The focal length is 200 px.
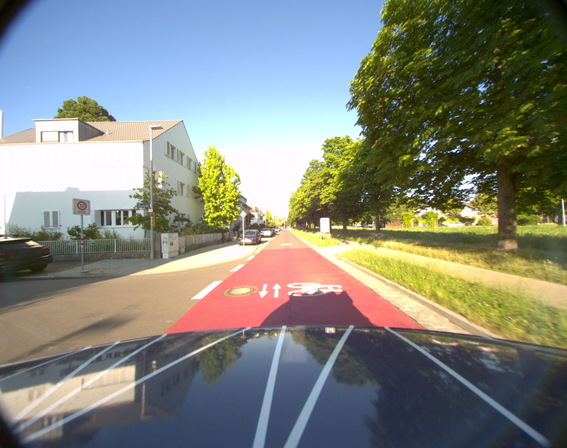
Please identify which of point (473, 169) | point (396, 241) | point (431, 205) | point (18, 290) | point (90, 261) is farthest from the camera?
point (396, 241)

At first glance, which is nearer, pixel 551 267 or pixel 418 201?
pixel 551 267

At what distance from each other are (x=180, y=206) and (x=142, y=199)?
258 inches

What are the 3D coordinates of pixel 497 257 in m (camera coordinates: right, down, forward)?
(7.92, 1.16, 7.41)

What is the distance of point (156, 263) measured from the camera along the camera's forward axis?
1026cm

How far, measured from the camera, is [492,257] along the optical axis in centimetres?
755

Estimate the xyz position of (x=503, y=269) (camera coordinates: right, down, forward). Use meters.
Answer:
(6.63, 1.30, 6.04)

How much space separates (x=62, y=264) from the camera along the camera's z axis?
1034cm

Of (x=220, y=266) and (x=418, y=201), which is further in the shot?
(x=418, y=201)

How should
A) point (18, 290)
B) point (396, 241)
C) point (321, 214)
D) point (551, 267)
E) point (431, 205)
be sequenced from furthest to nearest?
1. point (321, 214)
2. point (396, 241)
3. point (431, 205)
4. point (18, 290)
5. point (551, 267)

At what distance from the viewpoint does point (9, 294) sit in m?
6.17

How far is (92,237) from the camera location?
11.2 meters

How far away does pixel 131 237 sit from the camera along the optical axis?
13381 mm

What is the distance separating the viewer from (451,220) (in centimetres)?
6924

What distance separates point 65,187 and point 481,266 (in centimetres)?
2291

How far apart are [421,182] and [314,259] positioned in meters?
7.17

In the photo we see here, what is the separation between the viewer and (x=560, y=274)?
5363 millimetres

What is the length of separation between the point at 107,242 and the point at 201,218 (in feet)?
37.9

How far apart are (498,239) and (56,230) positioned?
24345 millimetres

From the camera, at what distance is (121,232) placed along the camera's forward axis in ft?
44.1

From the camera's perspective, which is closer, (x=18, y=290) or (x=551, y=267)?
(x=551, y=267)

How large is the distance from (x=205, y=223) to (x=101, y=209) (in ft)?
28.8

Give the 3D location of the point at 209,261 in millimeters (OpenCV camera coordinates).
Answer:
(-4084, 1942, 10824)
